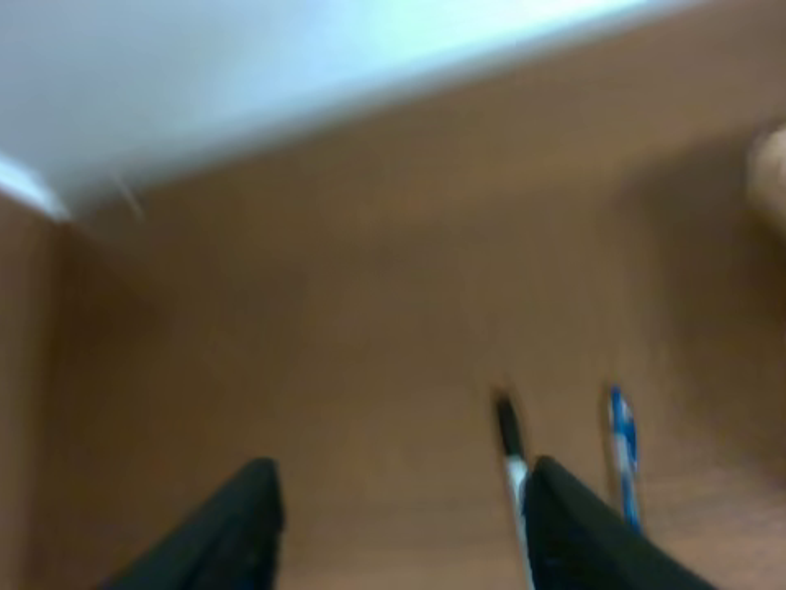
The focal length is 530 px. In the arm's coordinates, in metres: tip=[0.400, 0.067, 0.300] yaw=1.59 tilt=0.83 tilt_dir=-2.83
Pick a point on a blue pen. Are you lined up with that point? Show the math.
Blue pen: pixel (624, 426)
Spot straight below the gripper: (540, 478)
Gap right in the image ≈ 0.061 m
Gap up in the image ≈ 0.034 m
Image right, in the arm's axes = (cos(yaw), sin(yaw)) = (cos(1.59), sin(1.59)) = (-0.019, 1.000)
Image up, in the arm's axes = (-sin(yaw), cos(yaw)) = (-1.000, -0.019)
Move = gap right × image right + gap up × image up = 0.061 × (-0.019, 1.000) + 0.034 × (-1.000, -0.019) = (-0.035, 0.060) m
New position = tip + move = (0.400, 0.067) + (-0.035, 0.060) = (0.365, 0.127) m
Length of the move = √((-0.035)² + 0.060²) = 0.069 m
Lined up (within 0.02 m)? 0.069 ≥ 0.02, so no
